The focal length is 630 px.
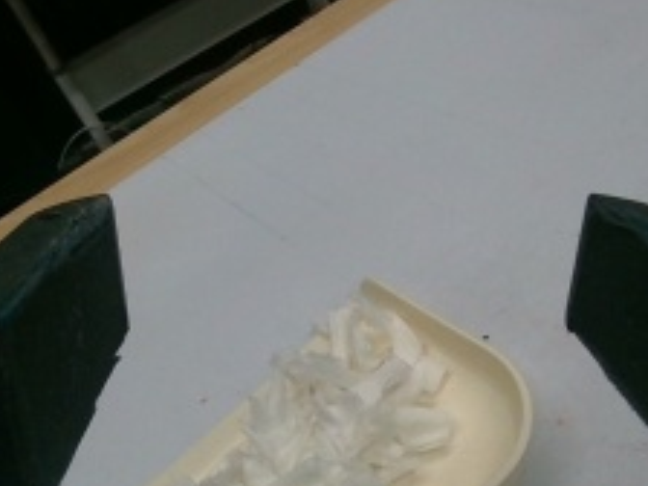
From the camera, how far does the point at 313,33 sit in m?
0.540

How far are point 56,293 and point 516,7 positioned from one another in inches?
16.30

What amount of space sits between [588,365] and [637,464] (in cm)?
3.8

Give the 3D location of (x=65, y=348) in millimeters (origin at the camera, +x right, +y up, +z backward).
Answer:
(-35, -14, -83)

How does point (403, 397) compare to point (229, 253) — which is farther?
point (229, 253)

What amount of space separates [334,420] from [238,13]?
5.669 feet

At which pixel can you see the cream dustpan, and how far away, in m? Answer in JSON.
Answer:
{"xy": [484, 406], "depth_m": 0.217}

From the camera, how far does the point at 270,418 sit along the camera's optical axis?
0.687ft

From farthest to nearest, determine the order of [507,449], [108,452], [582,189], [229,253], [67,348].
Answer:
[229,253]
[582,189]
[108,452]
[507,449]
[67,348]

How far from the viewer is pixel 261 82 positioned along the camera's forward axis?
0.496m

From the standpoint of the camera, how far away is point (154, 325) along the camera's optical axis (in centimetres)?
30.3

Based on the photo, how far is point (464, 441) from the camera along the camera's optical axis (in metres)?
0.209

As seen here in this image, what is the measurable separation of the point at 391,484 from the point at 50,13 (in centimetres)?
156.8

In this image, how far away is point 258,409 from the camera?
0.698 ft

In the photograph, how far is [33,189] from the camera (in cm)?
172.4

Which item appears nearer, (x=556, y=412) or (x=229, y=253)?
(x=556, y=412)

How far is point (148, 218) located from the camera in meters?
0.374

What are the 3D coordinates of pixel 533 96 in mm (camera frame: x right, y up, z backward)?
(113, 79, -345)
